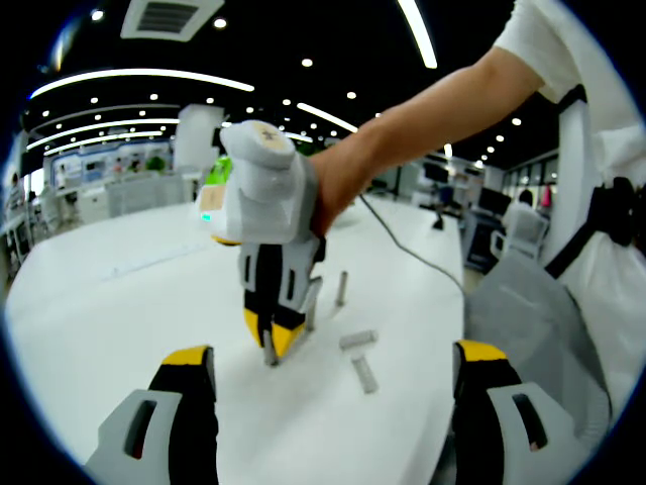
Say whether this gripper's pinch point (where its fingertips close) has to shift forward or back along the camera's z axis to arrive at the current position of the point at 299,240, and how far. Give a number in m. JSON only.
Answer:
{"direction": "forward", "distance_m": 0.039}

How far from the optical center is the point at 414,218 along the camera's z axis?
119.2 cm

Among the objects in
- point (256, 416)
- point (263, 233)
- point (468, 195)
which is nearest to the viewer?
point (263, 233)

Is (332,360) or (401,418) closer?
(401,418)

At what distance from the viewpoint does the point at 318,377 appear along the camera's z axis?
0.204 m

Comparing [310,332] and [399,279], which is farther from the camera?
[399,279]

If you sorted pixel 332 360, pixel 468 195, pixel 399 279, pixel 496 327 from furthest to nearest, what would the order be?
pixel 468 195
pixel 399 279
pixel 496 327
pixel 332 360

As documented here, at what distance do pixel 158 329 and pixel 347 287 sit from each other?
1.073ft

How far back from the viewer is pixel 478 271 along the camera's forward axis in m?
2.354

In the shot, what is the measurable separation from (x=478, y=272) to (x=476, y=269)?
5.1 cm

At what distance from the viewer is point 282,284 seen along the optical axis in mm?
173

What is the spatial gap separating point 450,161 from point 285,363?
661.2cm

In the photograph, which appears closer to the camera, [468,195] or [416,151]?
[416,151]

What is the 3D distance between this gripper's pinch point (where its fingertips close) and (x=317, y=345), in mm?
152

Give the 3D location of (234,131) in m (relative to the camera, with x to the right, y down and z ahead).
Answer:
(-0.048, -0.059, 0.090)

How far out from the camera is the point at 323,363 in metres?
0.225

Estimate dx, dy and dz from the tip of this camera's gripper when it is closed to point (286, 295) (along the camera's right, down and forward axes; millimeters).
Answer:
(-40, -19, 58)

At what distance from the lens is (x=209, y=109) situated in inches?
153.86

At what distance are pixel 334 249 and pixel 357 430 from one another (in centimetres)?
46.1

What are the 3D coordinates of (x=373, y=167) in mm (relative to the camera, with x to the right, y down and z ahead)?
(38, -69, 172)

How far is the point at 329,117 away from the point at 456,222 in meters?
4.888

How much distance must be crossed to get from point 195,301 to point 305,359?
19.6 cm

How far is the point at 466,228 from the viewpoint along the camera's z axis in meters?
2.696

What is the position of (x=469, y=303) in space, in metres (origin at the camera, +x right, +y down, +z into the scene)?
(0.292, 0.117, 0.368)

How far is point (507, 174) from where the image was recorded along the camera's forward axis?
4.365 metres

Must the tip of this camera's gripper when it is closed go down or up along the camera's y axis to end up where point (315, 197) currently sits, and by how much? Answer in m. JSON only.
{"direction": "up", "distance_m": 0.095}

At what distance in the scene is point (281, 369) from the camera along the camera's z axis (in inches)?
8.13
